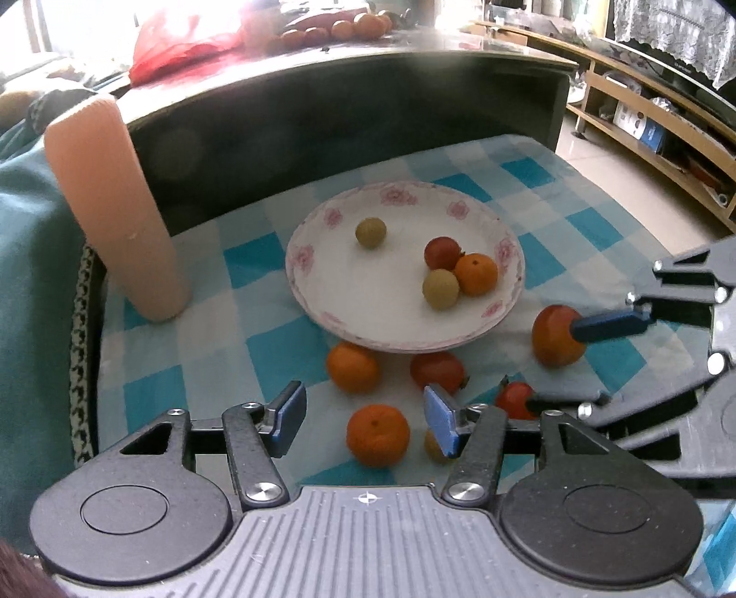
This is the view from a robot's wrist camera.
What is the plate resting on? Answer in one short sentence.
It is resting on a blue and white checked cloth.
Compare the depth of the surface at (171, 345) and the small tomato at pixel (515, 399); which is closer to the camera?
the small tomato at pixel (515, 399)
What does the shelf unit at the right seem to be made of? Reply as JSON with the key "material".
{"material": "wood"}
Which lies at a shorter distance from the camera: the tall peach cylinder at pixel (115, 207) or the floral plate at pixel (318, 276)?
the tall peach cylinder
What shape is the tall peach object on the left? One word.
Cylindrical
